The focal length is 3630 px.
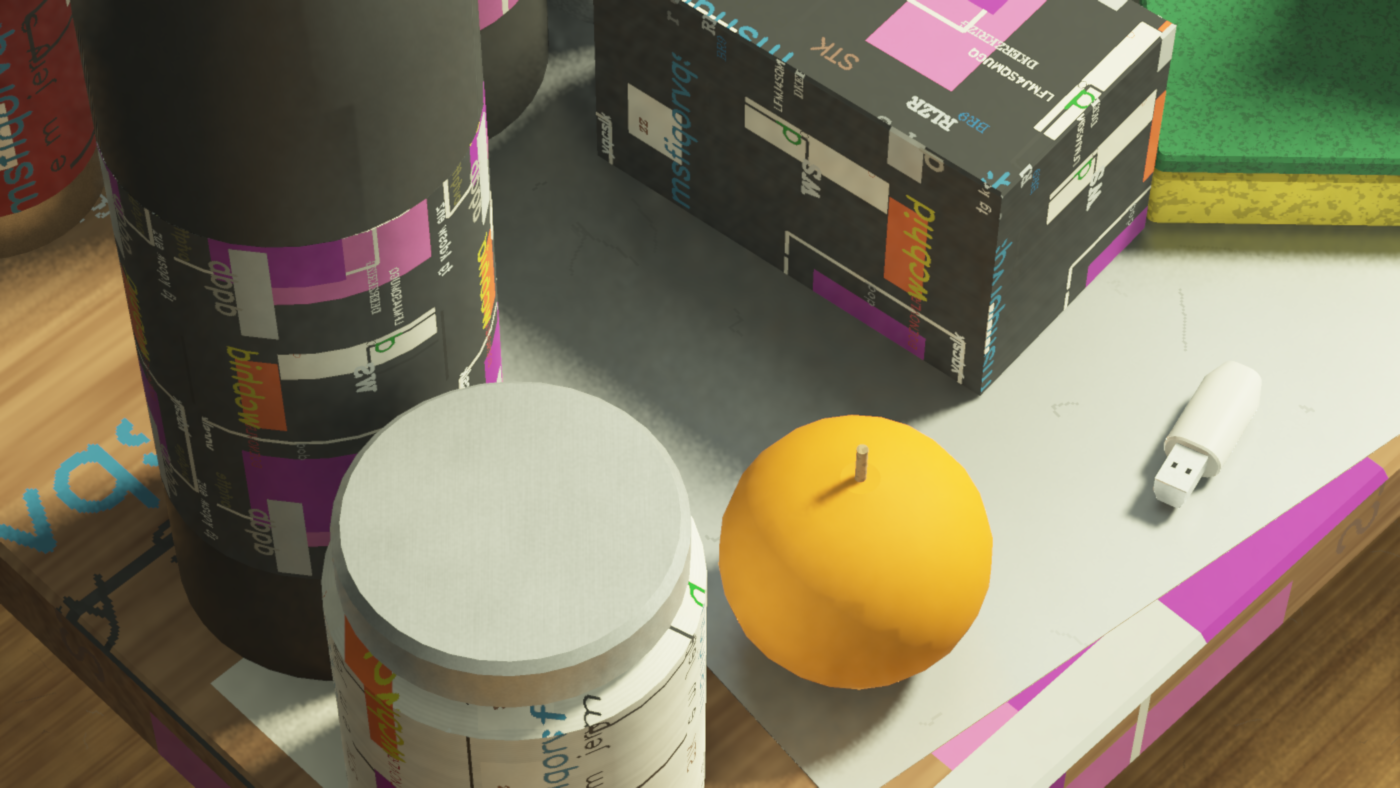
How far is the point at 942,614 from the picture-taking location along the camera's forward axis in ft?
2.524

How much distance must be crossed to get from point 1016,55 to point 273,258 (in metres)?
0.208

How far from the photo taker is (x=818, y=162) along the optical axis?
2.728 feet

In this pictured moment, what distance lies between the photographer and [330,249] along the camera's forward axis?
2.249ft

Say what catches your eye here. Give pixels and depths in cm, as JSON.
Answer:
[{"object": "plug", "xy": [1207, 430], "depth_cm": 83.1}]

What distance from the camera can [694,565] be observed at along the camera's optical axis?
0.718 meters

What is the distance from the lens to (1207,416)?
0.833 m

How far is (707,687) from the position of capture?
0.802 m

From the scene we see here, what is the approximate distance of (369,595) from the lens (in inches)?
27.25

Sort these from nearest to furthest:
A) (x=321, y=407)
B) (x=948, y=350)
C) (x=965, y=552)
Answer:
1. (x=321, y=407)
2. (x=965, y=552)
3. (x=948, y=350)

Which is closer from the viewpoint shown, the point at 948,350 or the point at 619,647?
the point at 619,647

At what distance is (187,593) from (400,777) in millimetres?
112

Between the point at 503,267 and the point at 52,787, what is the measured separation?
1011 mm

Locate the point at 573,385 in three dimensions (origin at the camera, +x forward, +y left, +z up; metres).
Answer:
(0.852, 0.030, 0.002)

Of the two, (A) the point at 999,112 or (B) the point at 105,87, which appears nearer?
(B) the point at 105,87

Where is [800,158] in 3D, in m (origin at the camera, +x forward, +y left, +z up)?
(0.835, -0.023, 0.054)

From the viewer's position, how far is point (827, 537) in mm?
762

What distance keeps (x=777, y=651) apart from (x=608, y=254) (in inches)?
5.45
